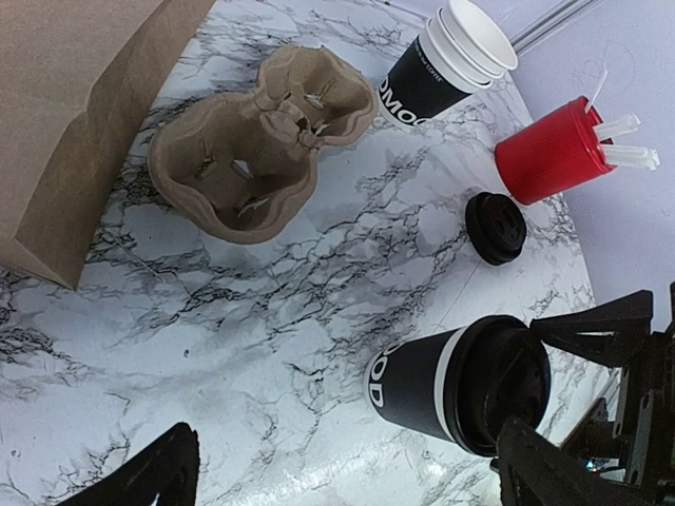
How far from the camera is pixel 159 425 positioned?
19.2cm

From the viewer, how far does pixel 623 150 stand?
0.32 metres

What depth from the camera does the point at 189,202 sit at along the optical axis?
0.20 metres

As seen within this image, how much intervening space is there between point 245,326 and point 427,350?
12.4cm

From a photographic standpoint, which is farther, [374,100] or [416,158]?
[416,158]

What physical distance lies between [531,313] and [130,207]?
17.90 inches

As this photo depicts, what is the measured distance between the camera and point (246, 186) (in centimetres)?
26.3

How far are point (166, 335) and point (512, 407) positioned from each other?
8.53 inches

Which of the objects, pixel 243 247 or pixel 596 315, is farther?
pixel 243 247

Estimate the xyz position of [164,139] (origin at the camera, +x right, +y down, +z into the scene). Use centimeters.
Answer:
(-11.4, -7.6, 19.7)

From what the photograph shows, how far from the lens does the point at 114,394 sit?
18.3cm

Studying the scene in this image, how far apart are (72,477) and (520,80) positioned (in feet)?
3.08

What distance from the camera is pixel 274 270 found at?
26.2 cm

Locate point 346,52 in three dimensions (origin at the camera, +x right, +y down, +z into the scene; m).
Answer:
(0.003, -0.243, 0.369)

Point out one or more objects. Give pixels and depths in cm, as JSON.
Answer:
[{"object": "bag", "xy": [74, 105], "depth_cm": 10.6}, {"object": "carrier", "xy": [253, 148], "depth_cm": 25.5}, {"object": "bench", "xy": [211, 348], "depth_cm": 22.4}, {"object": "cup", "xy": [417, 385], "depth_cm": 20.3}]

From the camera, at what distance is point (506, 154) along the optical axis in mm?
451

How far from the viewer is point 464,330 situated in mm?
195

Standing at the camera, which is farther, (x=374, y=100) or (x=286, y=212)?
(x=374, y=100)
